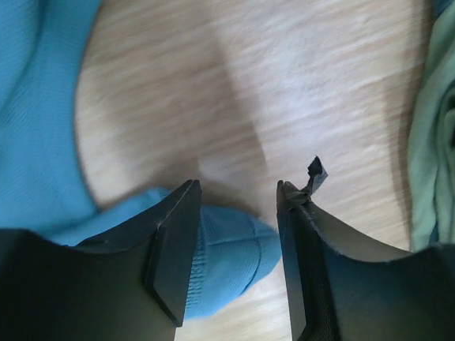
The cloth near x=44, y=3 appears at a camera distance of 11.9 cm.
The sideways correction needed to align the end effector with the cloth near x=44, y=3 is 7.5 cm left.
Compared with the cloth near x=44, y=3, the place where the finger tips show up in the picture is lower.
